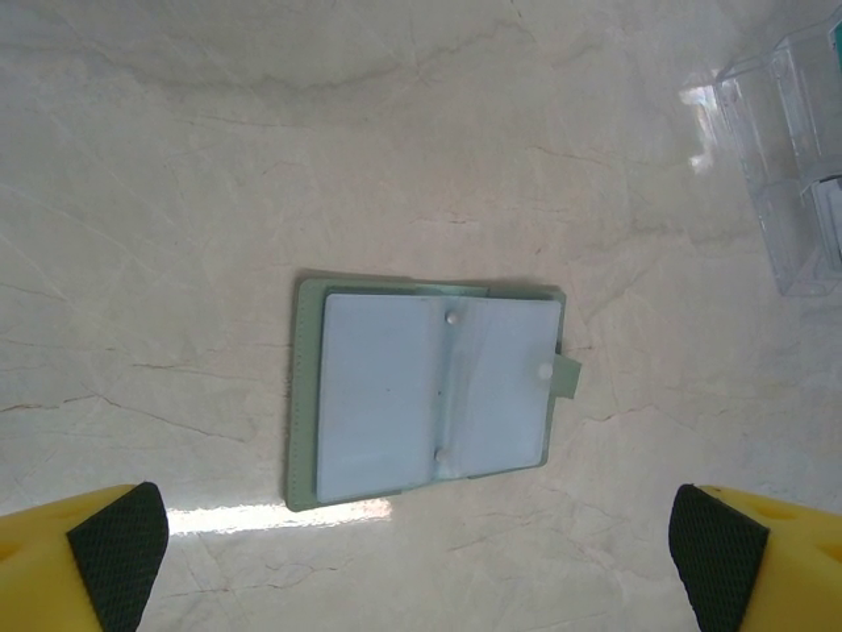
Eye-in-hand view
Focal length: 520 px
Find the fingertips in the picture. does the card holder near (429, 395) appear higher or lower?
Higher.
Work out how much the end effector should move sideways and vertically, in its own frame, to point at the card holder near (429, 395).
0.7 cm right and 7.2 cm down.
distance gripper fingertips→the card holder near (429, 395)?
15.9 cm.
